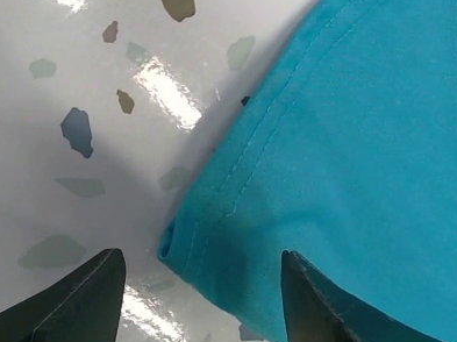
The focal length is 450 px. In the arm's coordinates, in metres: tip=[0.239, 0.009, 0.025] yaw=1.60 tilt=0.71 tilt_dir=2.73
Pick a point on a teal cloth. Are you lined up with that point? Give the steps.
Teal cloth: at (408, 149)
Spot straight below the gripper: (187, 244)
Error right in the image ≈ 0.097 m
Error up in the image ≈ 0.030 m
Image right, in the arm's axes = (cos(yaw), sin(yaw)) = (cos(1.60), sin(1.60)) = (-0.029, 1.000)
Image up, in the arm's axes = (-sin(yaw), cos(yaw)) = (-1.000, -0.029)
Move = error right * image right + error up * image up = 0.097 * (-0.029, 1.000) + 0.030 * (-1.000, -0.029) = (-0.033, 0.096) m
Goal = tip + move = (0.239, 0.009) + (-0.033, 0.096) = (0.206, 0.105) m
Distance to move = sqrt((-0.033)^2 + 0.096^2) = 0.102 m
Lined up (within 0.02 m)? 0.102 >= 0.02, so no
